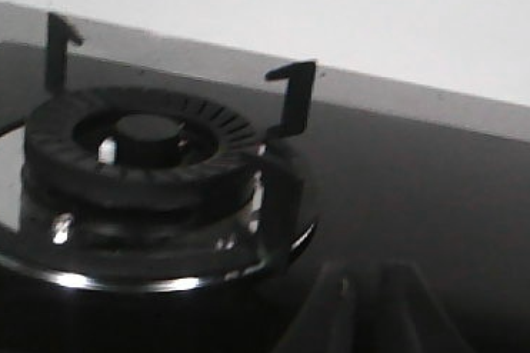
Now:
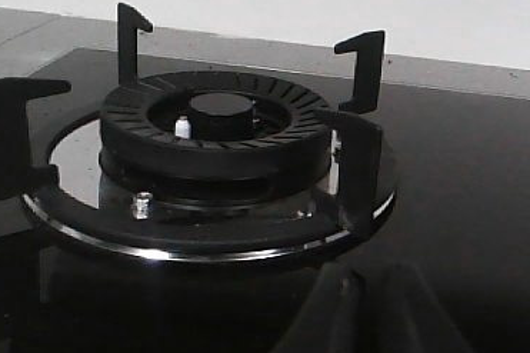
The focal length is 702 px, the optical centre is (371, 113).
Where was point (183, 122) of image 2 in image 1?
[109, 144]
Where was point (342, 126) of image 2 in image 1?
[265, 169]
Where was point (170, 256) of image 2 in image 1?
[88, 284]
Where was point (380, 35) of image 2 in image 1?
[311, 65]
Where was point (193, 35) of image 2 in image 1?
[127, 31]
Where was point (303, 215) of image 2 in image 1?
[223, 246]
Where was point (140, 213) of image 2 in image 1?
[60, 237]
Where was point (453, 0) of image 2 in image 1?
[390, 20]
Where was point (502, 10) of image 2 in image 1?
[435, 34]
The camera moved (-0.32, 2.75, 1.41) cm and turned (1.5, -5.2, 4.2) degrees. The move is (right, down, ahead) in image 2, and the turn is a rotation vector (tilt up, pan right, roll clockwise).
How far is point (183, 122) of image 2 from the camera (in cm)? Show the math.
Same point in image 1: (109, 144)
Lens distortion: small
Without the rotation = (109, 144) rotated by (-1.5, 5.2, -4.2) degrees = (182, 178)
Parallax in y = 178 - 122 = 56 px
Pixels from centre = 178 - 113 = 65 px
Depth = (focal length * move down - pixels from centre * move ahead) / parallax = (702 * 2.75 - 65 * 1.41) / 56 = (1930.5 - 91.65) / 56 = 1838.85 / 56 = 32.8 cm
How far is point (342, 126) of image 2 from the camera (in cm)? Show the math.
Same point in image 1: (265, 169)
Lens distortion: small
Without the rotation = (265, 169) rotated by (-1.5, 5.2, -4.2) degrees = (334, 192)
Parallax in y = 192 - 126 = 66 px
Pixels from centre = 192 - 113 = 79 px
Depth = (focal length * move down - pixels from centre * move ahead) / parallax = (702 * 2.75 - 79 * 1.41) / 66 = (1930.5 - 111.39) / 66 = 1819.11 / 66 = 27.6 cm
